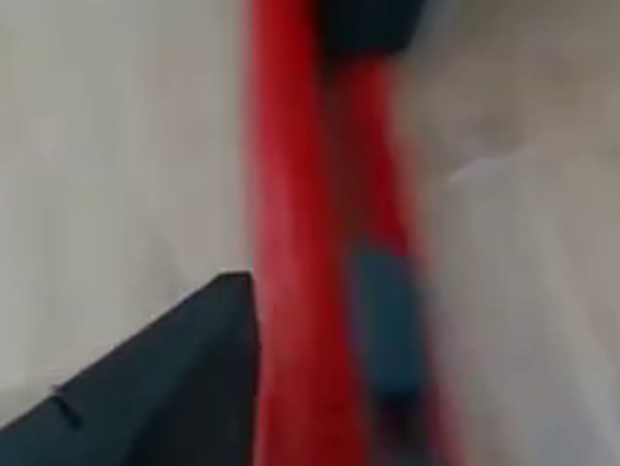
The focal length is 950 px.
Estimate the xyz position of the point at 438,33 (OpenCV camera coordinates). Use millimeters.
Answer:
(24, -37, 173)

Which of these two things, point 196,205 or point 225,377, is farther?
point 196,205

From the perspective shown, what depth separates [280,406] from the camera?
13.0 centimetres

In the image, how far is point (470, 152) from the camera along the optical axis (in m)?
0.162

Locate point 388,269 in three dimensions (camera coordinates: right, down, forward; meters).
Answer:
(0.012, 0.005, 0.145)

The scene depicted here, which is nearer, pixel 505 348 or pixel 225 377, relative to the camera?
pixel 225 377

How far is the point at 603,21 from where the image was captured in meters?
0.174

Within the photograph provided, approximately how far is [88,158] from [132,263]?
2.1 centimetres

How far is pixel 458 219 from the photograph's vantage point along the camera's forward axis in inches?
6.16

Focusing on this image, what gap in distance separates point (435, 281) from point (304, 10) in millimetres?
52

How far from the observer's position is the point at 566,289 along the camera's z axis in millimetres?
151

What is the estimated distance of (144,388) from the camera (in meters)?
0.078

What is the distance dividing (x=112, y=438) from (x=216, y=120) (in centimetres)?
10.1

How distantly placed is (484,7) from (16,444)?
133 millimetres

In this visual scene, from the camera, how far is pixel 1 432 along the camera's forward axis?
7.1cm

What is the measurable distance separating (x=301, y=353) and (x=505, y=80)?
0.224 ft

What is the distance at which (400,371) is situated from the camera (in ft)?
0.449

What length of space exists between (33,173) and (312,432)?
68 millimetres

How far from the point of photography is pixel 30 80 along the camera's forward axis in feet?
0.552

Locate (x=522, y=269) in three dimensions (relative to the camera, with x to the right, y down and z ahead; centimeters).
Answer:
(3.5, 0.6, 15.2)
